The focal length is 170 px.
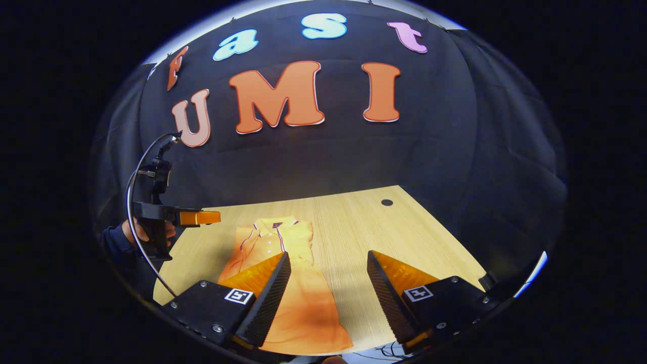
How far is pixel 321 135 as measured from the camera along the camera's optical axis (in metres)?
0.595

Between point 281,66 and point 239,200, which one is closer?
point 281,66

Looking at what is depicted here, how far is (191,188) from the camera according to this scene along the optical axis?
0.644 m

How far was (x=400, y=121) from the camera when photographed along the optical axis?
1.887ft

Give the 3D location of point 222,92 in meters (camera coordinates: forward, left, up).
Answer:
(0.435, 0.397, 0.411)

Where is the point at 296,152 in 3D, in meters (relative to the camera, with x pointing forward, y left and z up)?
(0.630, 0.110, 0.153)

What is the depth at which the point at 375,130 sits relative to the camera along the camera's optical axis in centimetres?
59.8

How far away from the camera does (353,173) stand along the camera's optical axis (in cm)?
71.6

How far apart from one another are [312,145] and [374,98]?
1.065 feet

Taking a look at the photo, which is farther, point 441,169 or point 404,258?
point 441,169

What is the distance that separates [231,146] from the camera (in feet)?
1.906

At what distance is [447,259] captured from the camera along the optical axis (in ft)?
1.026

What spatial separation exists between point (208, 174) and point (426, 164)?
3.503 ft

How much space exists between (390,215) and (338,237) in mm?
225

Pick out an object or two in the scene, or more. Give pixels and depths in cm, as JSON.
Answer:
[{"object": "shirt", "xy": [298, 308], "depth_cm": 25.8}, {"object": "bare table", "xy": [353, 228], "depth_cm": 52.7}]

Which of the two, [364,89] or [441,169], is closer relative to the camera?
[364,89]

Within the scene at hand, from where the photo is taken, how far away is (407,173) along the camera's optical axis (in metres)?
0.746

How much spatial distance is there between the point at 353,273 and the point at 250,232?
397 millimetres
